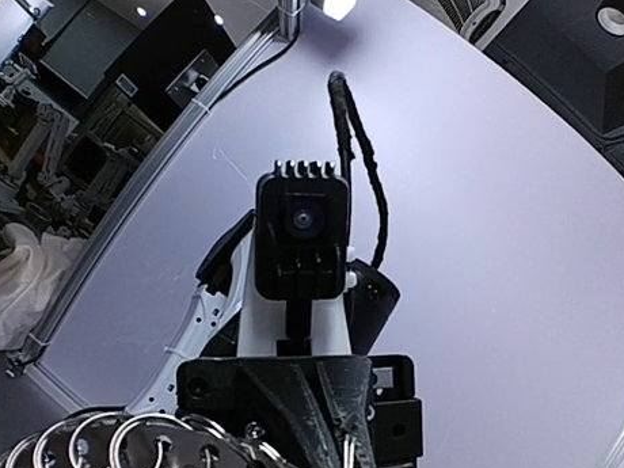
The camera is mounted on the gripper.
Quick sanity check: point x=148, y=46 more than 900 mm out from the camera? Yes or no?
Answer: No
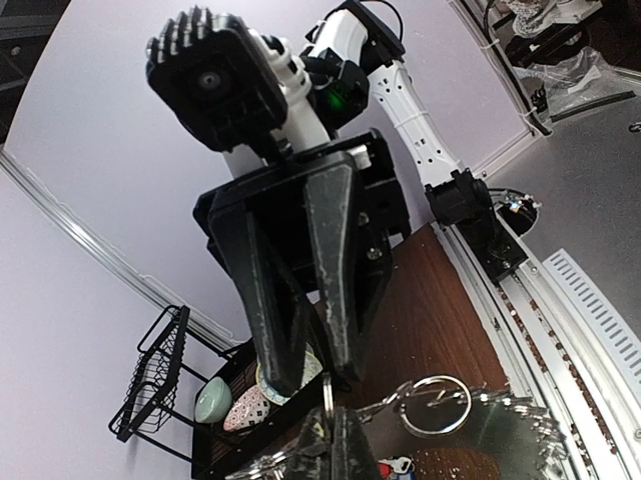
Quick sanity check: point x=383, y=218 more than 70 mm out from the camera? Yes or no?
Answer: Yes
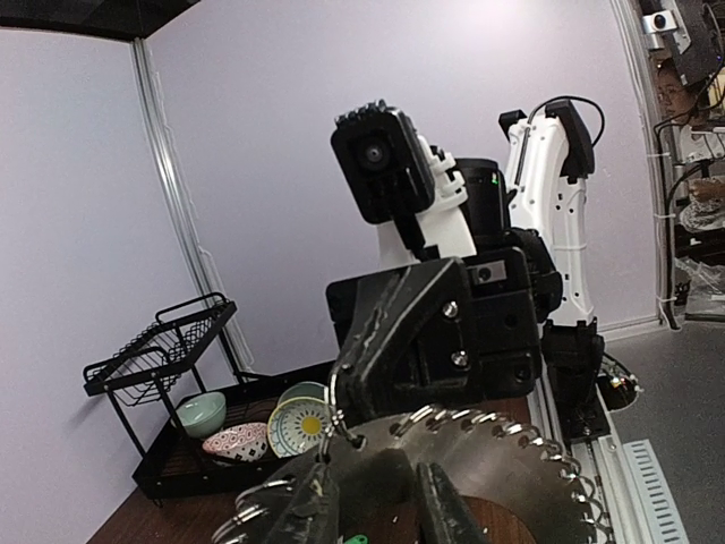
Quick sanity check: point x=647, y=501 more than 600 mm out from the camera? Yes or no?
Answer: No
